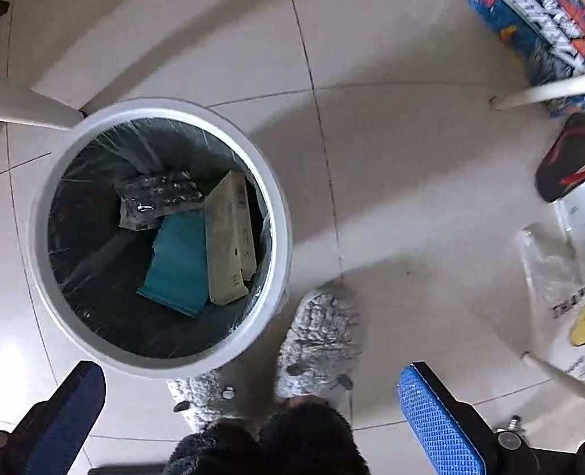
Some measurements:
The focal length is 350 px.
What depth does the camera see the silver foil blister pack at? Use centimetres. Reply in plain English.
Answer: Maybe 40.6 centimetres.
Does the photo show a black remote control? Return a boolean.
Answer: false
